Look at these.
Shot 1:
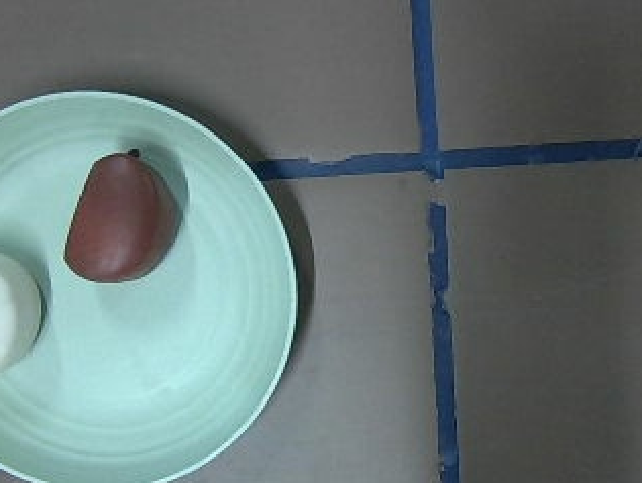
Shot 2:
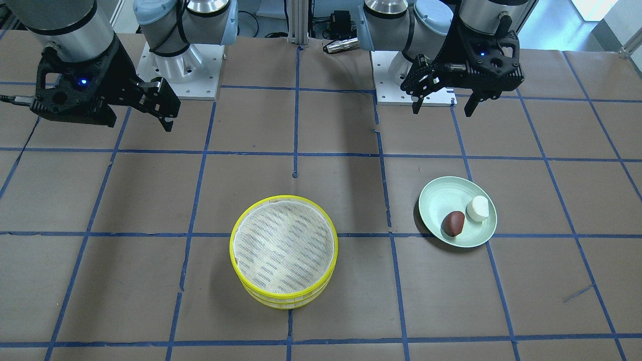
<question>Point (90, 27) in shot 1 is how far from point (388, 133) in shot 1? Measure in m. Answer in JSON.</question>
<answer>{"value_m": 0.160}</answer>
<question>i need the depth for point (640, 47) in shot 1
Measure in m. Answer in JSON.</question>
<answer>{"value_m": 0.473}</answer>
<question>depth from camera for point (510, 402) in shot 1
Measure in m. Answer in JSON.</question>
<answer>{"value_m": 0.485}</answer>
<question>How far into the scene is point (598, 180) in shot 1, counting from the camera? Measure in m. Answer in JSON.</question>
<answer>{"value_m": 0.477}</answer>
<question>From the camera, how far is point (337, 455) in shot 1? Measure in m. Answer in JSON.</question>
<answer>{"value_m": 0.493}</answer>
